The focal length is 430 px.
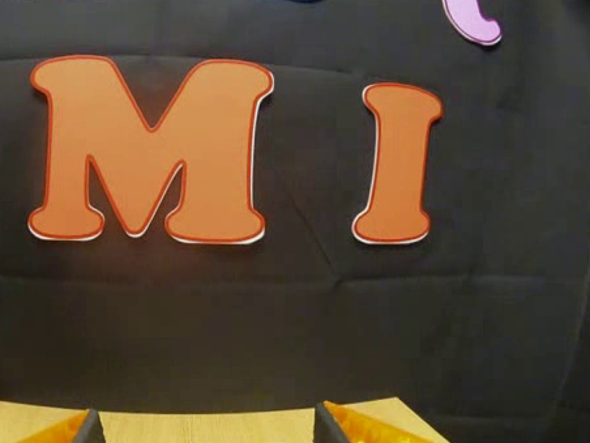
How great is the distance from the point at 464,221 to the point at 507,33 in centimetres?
53.2

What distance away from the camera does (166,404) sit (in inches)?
23.82

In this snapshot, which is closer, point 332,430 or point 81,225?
point 332,430

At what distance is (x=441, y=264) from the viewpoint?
74.5 centimetres

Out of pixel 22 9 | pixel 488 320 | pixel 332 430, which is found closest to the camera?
pixel 332 430

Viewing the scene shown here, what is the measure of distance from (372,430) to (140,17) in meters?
0.609

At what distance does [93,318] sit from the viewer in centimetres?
53.9

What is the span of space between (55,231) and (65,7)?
1.223 ft

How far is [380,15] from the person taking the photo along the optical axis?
2.175 feet

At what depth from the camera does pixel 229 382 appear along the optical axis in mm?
631

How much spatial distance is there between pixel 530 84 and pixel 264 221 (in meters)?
0.751

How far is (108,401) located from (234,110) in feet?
1.810

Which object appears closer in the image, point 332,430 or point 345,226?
point 332,430

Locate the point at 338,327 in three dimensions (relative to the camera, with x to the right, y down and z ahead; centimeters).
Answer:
(7.8, 19.6, 67.9)

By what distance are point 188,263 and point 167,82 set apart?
28.6 cm

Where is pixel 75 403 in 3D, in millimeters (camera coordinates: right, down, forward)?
(-344, 343, 558)

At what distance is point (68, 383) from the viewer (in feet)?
1.795

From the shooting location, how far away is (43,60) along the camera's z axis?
1.484 feet

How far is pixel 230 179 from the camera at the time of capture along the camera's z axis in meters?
0.569

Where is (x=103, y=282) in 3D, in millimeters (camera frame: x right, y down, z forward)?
(-263, 98, 533)

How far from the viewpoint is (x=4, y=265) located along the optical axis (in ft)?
1.572

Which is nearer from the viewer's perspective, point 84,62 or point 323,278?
point 84,62

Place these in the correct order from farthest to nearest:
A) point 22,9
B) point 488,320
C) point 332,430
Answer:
point 488,320 → point 22,9 → point 332,430
